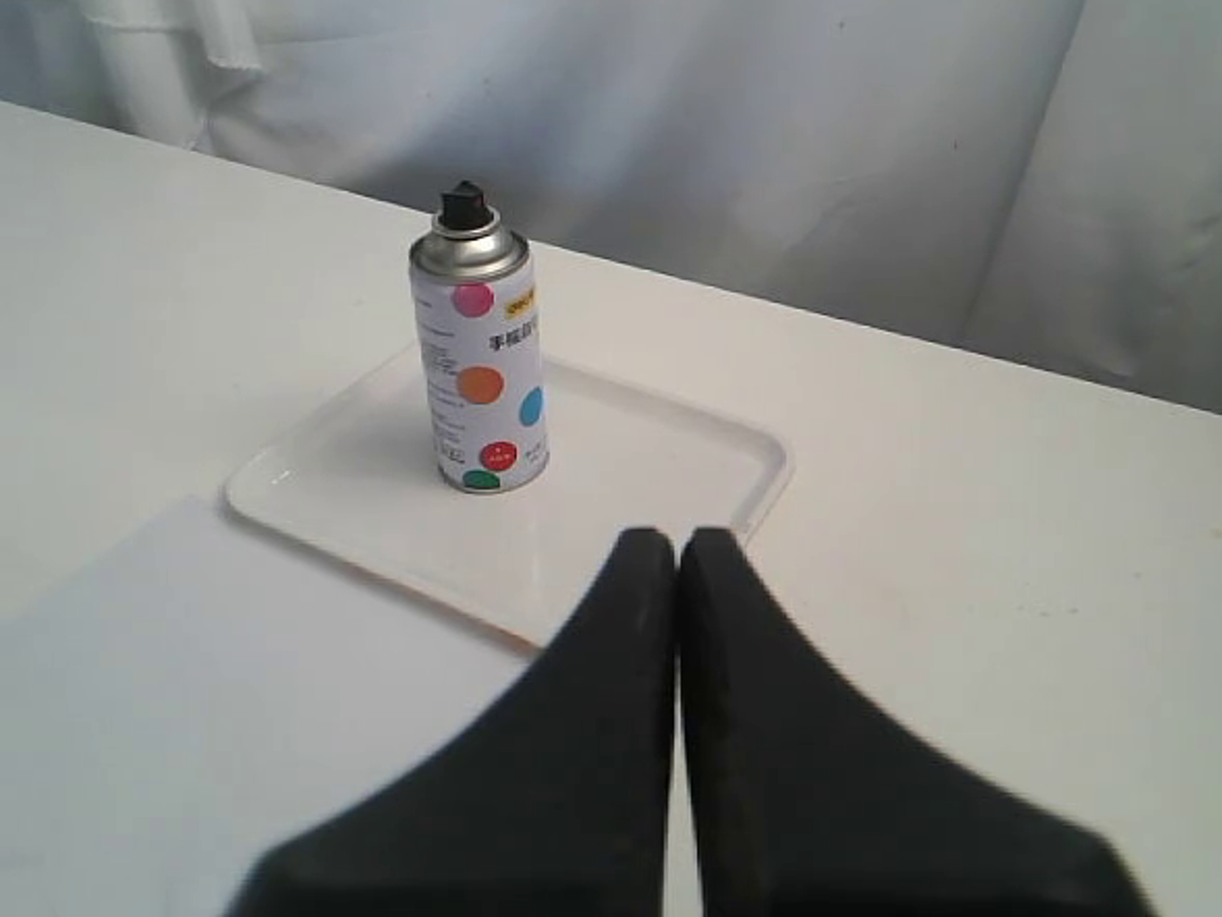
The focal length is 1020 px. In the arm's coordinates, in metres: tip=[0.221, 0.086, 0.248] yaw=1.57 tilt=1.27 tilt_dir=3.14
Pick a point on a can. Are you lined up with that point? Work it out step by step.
Can: at (471, 272)
Where the gripper would land if it went straight down: below the image
Gap right in the image ≈ -0.081 m
Gap up in the image ≈ 0.317 m
Image right, in the arm's axes = (cos(yaw), sin(yaw)) = (cos(1.57), sin(1.57)) = (0.001, 1.000)
Image up, in the arm's axes = (-sin(yaw), cos(yaw)) = (-1.000, 0.001)
Move = gap right * image right + gap up * image up = -0.081 * (0.001, 1.000) + 0.317 * (-1.000, 0.001) = (-0.317, -0.081) m
Goal = tip + move = (0.221, 0.086) + (-0.317, -0.081) = (-0.096, 0.005) m
Length of the move = sqrt((-0.317)^2 + (-0.081)^2) = 0.327 m
Lined up (within 0.02 m)? 0.327 >= 0.02, so no
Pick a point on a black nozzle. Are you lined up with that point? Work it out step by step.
Black nozzle: at (467, 212)
Where the gripper would land if it went straight down: below the image
Gap right in the image ≈ -0.085 m
Gap up in the image ≈ 0.337 m
Image right, in the arm's axes = (cos(yaw), sin(yaw)) = (cos(1.57), sin(1.57)) = (0.001, 1.000)
Image up, in the arm's axes = (-sin(yaw), cos(yaw)) = (-1.000, 0.001)
Move = gap right * image right + gap up * image up = -0.085 * (0.001, 1.000) + 0.337 * (-1.000, 0.001) = (-0.337, -0.085) m
Goal = tip + move = (0.221, 0.086) + (-0.337, -0.085) = (-0.116, 0.001) m
Length of the move = sqrt((-0.337)^2 + (-0.085)^2) = 0.348 m
Lined up (within 0.02 m)? 0.348 >= 0.02, so no
